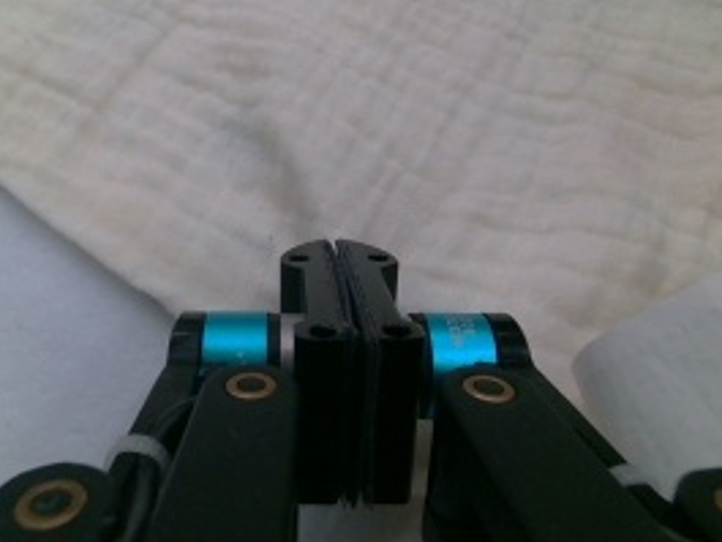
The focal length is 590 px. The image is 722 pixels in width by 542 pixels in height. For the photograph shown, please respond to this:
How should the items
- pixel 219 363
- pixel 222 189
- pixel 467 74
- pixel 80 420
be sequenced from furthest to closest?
pixel 467 74
pixel 222 189
pixel 80 420
pixel 219 363

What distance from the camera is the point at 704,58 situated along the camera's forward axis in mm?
154

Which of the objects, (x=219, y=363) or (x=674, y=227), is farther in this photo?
(x=674, y=227)

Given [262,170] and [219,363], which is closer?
[219,363]

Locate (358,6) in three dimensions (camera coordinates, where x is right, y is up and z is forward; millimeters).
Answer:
(-1, 68, 153)

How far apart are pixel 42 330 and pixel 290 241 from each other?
5.2 cm

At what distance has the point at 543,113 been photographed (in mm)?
143

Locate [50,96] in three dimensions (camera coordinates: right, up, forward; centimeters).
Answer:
(-7.4, 4.2, 13.2)

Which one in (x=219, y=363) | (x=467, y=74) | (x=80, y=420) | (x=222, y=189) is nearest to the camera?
(x=219, y=363)

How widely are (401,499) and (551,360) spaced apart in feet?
0.116

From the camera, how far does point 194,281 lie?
0.115 meters

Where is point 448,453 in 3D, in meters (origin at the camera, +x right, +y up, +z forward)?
(0.010, -0.022, 0.072)

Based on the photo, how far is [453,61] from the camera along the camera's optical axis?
14.7 cm

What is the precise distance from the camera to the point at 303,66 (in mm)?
142

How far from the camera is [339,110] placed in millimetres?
138

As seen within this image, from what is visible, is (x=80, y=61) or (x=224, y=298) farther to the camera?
(x=80, y=61)

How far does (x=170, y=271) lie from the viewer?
0.115 metres

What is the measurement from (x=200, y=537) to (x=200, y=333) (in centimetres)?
3.5

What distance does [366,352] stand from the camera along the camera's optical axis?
0.078 metres

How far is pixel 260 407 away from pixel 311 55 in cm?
10.3

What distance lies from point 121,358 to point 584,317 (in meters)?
0.089

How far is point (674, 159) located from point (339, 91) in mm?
75

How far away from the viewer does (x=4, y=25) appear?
5.51 inches
